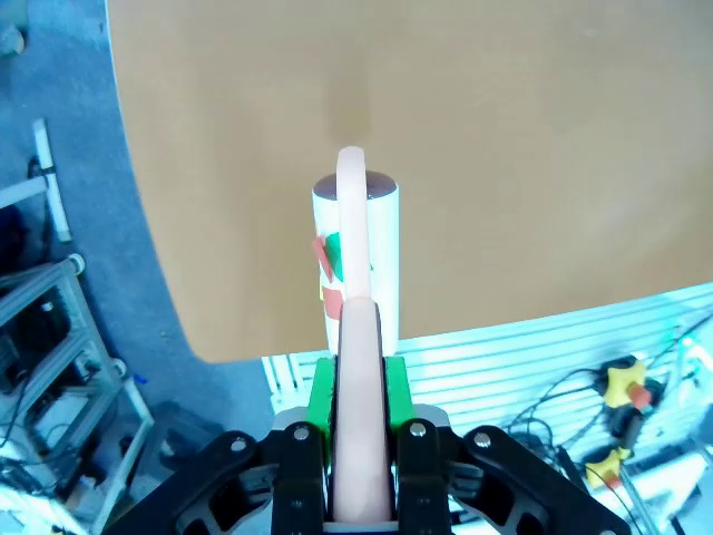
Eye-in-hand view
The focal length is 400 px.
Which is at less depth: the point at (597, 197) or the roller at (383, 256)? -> the roller at (383, 256)
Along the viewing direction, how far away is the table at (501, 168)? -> 0.44 m
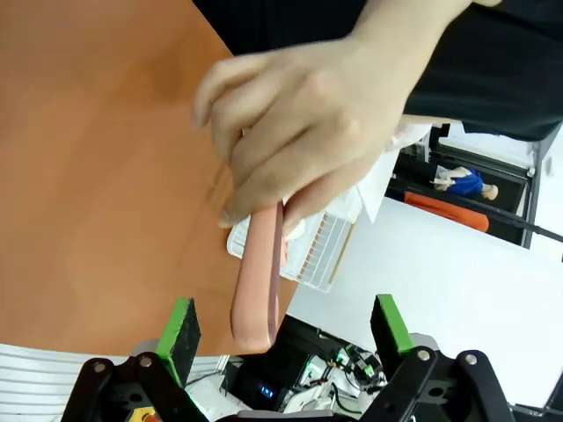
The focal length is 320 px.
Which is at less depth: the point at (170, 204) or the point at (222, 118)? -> the point at (222, 118)
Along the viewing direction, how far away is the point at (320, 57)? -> 0.21 m
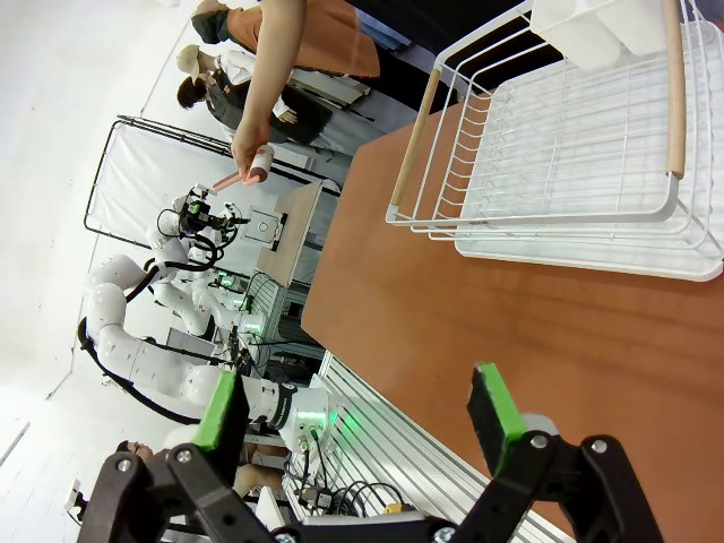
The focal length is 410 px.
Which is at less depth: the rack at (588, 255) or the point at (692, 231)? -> the point at (692, 231)
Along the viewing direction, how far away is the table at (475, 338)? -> 0.55 m
